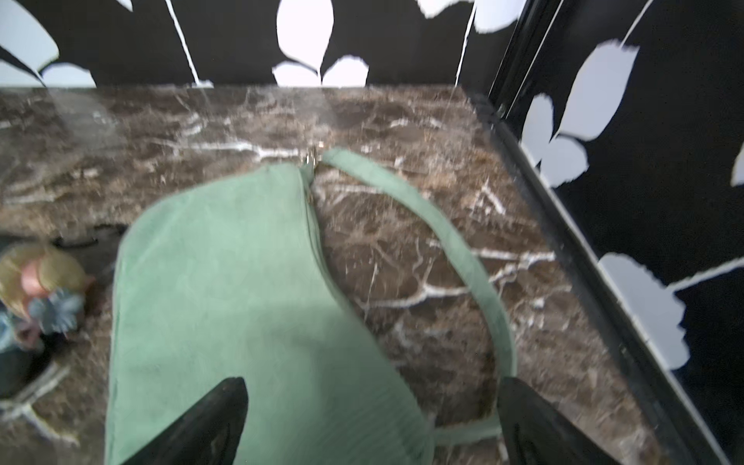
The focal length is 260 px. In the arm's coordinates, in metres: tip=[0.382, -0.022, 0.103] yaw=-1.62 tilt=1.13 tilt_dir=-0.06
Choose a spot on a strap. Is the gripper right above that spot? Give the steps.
Strap: at (352, 163)
Going straight down, the gripper lands at: (365, 417)
Error right in the picture ≈ -0.019 m
Error up in the picture ≈ 0.221 m
Picture right, in the arm's axes = (cos(yaw), sin(yaw)) = (cos(-1.62), sin(-1.62)) = (-0.049, -0.999)
Picture up, in the arm's axes = (-sin(yaw), cos(yaw)) = (0.999, -0.049)
Move = error right · picture right + error up · picture up = -0.019 · (-0.049, -0.999) + 0.221 · (0.999, -0.049) = (0.222, 0.008) m
New position = tip + move = (0.382, -0.022) + (0.222, 0.008) = (0.604, -0.014) m
Length of the move = √(0.222² + 0.008²) = 0.222 m
Lined up (within 0.02 m)? 0.222 ≥ 0.02, so no
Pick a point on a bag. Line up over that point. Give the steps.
Bag: at (231, 302)
Going straight down, the gripper lands at: (365, 417)
Error right in the picture ≈ -0.095 m
Error up in the picture ≈ 0.059 m
Picture right, in the arm's axes = (cos(yaw), sin(yaw)) = (cos(-1.62), sin(-1.62)) = (-0.049, -0.999)
Picture up, in the arm's axes = (-sin(yaw), cos(yaw)) = (0.999, -0.049)
Move = error right · picture right + error up · picture up = -0.095 · (-0.049, -0.999) + 0.059 · (0.999, -0.049) = (0.064, 0.092) m
New position = tip + move = (0.382, -0.022) + (0.064, 0.092) = (0.446, 0.070) m
Length of the move = √(0.064² + 0.092²) = 0.112 m
Already lined up (within 0.02 m)? 0.112 ≥ 0.02, so no
